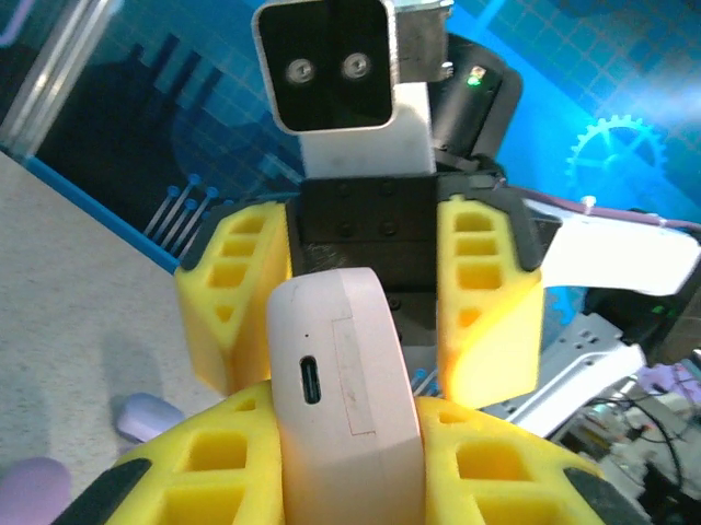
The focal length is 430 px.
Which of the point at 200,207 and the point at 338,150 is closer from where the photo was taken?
the point at 338,150

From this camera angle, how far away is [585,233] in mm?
297

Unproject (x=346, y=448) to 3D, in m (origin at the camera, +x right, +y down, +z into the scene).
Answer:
(-0.001, 0.030, 0.069)

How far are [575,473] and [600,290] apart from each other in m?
0.430

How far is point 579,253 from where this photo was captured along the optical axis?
0.998 feet

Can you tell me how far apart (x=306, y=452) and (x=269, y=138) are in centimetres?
68.4

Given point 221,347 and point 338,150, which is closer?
point 221,347

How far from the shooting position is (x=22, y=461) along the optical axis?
0.285m

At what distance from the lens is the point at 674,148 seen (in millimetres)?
613

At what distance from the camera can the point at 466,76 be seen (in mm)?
202

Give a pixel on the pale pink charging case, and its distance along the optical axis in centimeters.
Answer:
(345, 406), 7.2 centimeters

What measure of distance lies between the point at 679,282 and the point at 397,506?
406 millimetres

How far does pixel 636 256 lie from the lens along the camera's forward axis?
1.089 feet

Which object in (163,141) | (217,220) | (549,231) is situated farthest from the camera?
(163,141)

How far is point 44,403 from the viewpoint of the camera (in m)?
0.356

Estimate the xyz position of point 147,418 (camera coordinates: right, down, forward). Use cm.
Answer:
(-18.2, 14.0, 37.9)

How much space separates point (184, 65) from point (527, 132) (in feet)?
1.794

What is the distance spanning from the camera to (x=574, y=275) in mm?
316
